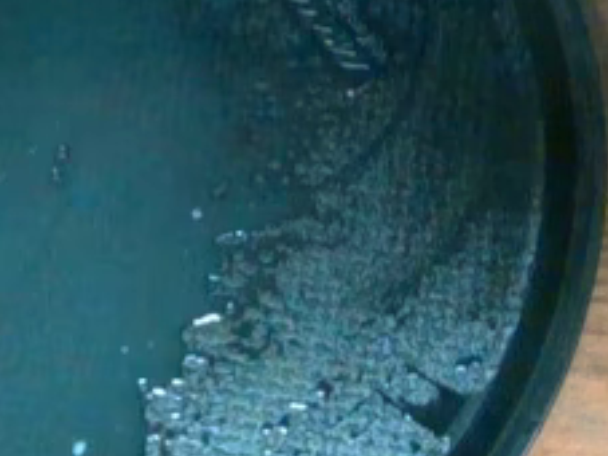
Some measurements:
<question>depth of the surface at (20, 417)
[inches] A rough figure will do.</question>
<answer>Roughly 12 inches from the viewpoint.</answer>
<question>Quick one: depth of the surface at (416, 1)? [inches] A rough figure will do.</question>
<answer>It's 12 inches away.</answer>
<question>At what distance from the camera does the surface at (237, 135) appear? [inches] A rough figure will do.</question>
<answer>About 12 inches.</answer>
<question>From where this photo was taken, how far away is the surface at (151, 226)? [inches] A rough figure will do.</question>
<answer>Approximately 12 inches.</answer>
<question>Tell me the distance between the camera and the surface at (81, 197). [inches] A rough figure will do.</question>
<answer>12 inches or so.</answer>
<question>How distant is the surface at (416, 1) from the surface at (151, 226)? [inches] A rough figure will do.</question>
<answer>Estimated: 5 inches.</answer>
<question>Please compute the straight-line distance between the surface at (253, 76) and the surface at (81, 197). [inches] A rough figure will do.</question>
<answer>Just about 3 inches.</answer>
